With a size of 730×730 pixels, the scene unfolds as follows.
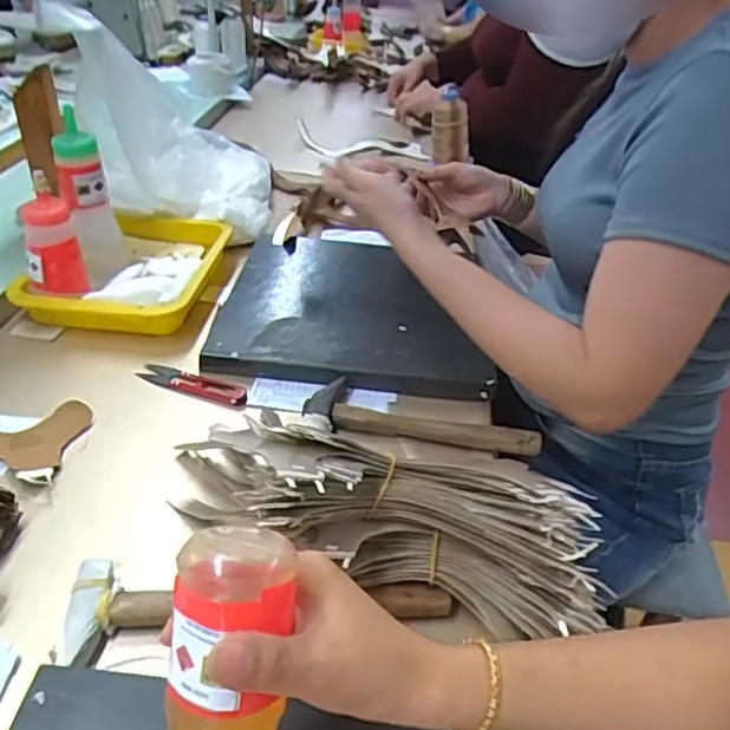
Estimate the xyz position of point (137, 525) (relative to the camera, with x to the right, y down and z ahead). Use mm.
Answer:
(-174, 122, 511)

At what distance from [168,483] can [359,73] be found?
1.439 meters

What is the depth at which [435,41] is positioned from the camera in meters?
2.131

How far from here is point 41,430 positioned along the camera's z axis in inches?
22.71

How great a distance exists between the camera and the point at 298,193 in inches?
41.32

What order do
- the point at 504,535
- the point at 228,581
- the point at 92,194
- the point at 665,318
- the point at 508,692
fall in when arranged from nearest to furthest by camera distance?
the point at 228,581
the point at 508,692
the point at 504,535
the point at 665,318
the point at 92,194

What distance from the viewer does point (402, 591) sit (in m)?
0.456

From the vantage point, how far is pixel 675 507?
0.703 meters

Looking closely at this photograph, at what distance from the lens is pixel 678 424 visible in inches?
26.25

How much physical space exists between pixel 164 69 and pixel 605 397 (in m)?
1.473

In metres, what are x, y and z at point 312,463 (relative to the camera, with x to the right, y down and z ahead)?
(-0.033, 0.061, 0.417)

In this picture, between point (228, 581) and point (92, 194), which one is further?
point (92, 194)

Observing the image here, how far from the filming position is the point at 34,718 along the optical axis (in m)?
0.369

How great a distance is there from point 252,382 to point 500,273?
1.976ft

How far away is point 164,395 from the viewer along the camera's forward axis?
643 mm

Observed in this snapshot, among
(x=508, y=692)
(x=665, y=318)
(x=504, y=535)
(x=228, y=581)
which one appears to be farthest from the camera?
(x=665, y=318)

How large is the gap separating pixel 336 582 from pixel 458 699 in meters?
0.077

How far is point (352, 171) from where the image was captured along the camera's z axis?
1.947 ft

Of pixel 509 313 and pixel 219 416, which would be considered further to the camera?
pixel 219 416

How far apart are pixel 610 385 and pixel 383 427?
0.199 m

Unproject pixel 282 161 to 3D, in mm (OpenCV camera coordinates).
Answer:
(-172, -426, 1402)

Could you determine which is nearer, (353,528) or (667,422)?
(353,528)

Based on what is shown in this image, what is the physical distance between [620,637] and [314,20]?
2289 mm
